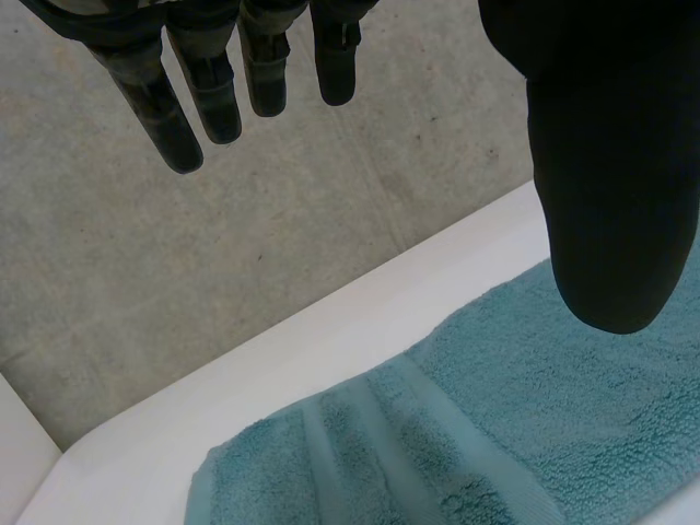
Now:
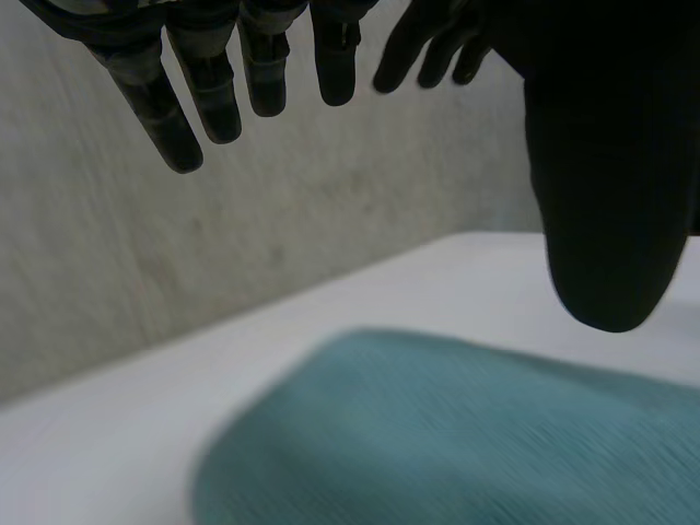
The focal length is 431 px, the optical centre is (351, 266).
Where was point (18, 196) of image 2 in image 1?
[292, 141]
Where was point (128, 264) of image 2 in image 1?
[373, 182]
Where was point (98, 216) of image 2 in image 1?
[346, 146]
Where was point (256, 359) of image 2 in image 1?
[503, 237]
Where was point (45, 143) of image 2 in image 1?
[301, 95]
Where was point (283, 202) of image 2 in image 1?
[489, 103]
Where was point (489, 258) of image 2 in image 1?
out of view
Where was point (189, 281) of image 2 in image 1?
[421, 190]
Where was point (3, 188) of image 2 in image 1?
[283, 137]
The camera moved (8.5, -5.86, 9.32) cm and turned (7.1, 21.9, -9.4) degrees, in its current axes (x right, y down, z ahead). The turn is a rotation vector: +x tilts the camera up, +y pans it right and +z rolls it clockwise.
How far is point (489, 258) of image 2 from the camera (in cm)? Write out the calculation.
Same point in image 1: out of view, so can't triangulate
Depth ≈ 71.7 cm
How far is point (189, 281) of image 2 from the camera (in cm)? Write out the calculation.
Same point in image 1: (421, 190)
Lens distortion: small
With the camera's turn undone = (421, 190) rotated by (-7.1, -21.9, 9.4) degrees = (262, 243)
Parallax in x = 262 − 189 = 73 px
Pixels from centre = 262 − 351 = -89 px
Depth = (focal length × move right − pixels from centre × move ahead) ÷ parallax = (431 × 8.5 − (-89) × 9.32) ÷ 73 = (3663.5 − (-829.48)) ÷ 73 = 4492.98 ÷ 73 = 61.5 cm
